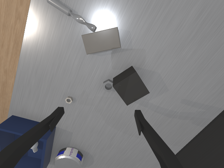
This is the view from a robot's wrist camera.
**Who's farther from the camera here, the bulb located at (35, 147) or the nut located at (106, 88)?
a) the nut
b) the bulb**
b)

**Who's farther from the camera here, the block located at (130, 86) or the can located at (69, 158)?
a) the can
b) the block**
a)

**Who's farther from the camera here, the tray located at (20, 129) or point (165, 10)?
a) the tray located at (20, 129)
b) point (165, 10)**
a)

